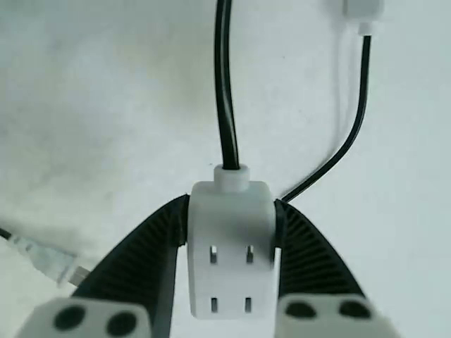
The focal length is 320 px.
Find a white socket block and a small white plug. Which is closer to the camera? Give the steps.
White socket block: at (231, 246), depth ≈ 11.7 cm
Small white plug: at (363, 10), depth ≈ 18.7 cm
Comparison: 11.7 < 18.7
Answer: white socket block
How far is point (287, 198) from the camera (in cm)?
23.2
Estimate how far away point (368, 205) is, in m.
0.268
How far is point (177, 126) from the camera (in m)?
0.193
